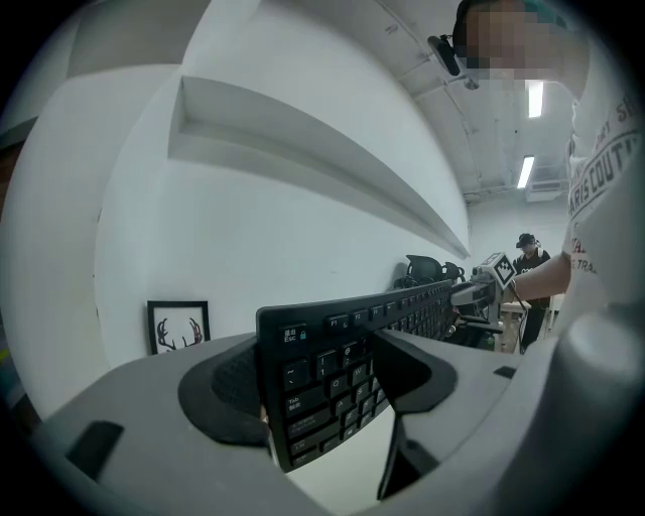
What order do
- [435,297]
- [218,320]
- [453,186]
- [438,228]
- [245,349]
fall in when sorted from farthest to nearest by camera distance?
[453,186] → [438,228] → [218,320] → [435,297] → [245,349]

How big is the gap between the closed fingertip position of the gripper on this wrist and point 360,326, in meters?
0.02

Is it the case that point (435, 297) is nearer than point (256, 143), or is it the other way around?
point (435, 297)

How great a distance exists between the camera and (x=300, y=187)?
1.617 feet

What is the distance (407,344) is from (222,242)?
429mm

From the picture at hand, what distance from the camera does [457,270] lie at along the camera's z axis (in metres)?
1.16

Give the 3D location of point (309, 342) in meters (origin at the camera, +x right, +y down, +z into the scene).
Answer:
(-0.009, 0.055, 0.091)

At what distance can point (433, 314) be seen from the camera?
183 millimetres

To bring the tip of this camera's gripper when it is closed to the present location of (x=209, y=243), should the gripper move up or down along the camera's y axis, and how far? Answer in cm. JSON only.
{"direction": "up", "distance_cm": 8.8}

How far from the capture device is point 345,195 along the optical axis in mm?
614

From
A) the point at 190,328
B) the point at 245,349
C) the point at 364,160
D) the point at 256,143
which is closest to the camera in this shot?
the point at 245,349

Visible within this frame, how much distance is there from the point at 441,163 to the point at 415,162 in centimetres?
95.1

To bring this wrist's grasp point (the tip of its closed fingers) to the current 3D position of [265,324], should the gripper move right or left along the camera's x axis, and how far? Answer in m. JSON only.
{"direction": "left", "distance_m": 0.042}

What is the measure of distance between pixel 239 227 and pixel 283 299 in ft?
0.81

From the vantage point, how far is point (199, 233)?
31.9cm

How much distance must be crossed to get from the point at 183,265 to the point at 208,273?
6.4cm

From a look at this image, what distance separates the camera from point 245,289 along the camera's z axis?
38.4 centimetres

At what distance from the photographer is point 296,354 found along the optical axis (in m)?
0.09

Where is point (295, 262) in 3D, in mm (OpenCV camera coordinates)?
(-89, 18, 478)

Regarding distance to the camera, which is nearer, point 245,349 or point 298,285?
point 245,349

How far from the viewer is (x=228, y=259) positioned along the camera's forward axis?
362mm

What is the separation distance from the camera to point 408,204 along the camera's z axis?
0.86m

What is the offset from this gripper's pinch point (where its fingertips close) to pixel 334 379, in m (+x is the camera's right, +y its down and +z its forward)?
(0.000, 0.036, -0.017)

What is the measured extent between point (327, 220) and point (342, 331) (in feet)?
1.62

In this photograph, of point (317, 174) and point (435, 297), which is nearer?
point (435, 297)

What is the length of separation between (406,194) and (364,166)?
0.34m

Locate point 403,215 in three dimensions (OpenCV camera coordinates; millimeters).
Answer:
(534, -280, 931)
